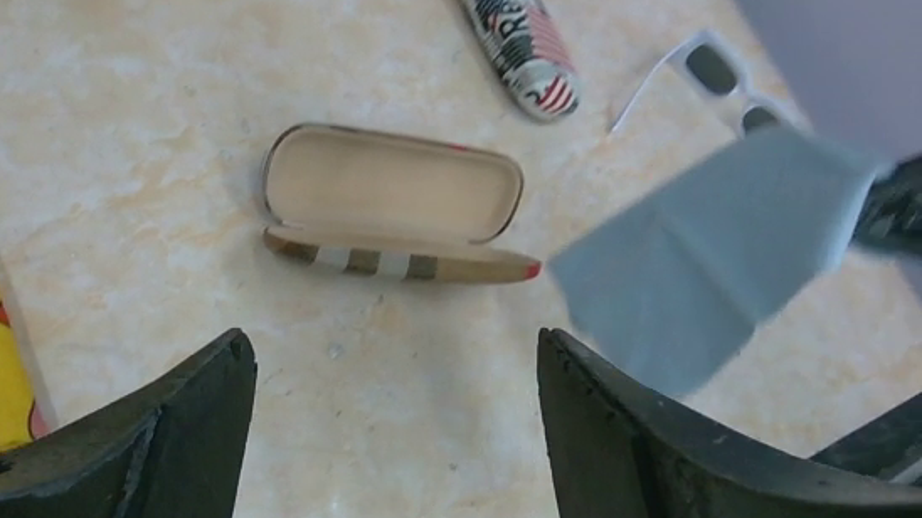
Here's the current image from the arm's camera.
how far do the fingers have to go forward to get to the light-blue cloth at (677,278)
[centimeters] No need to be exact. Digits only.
6

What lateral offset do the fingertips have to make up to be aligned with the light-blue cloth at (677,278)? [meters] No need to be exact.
right 0.10

